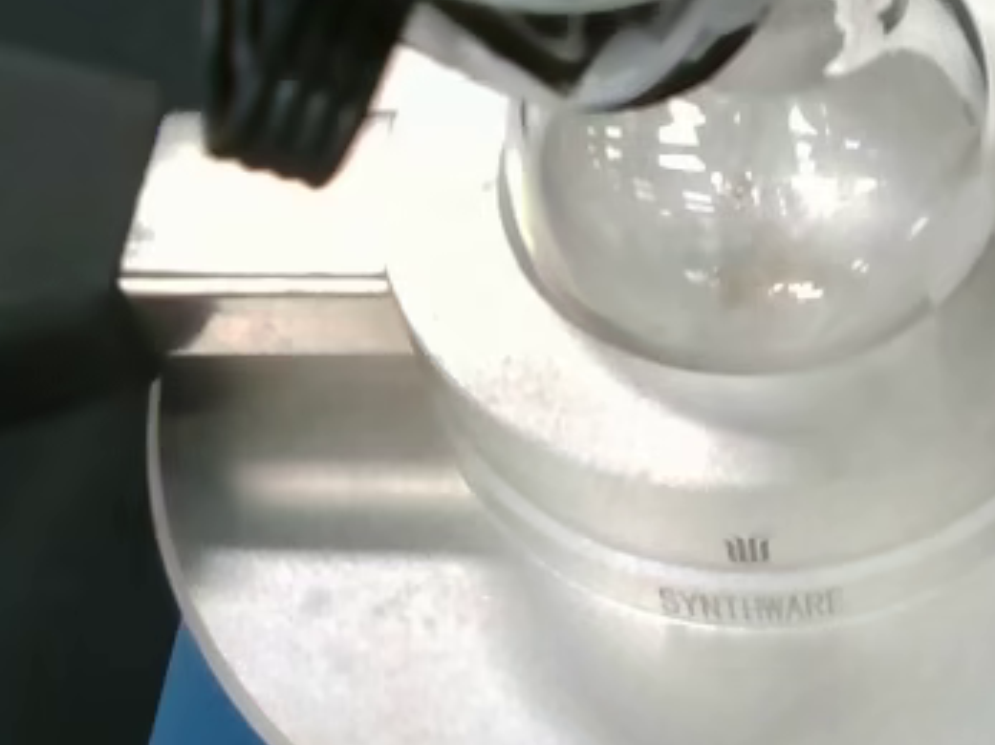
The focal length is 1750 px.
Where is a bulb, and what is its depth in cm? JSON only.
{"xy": [772, 219], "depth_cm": 17.1}
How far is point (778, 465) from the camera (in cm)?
17.6
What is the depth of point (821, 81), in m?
0.16
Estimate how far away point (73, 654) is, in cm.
28.3
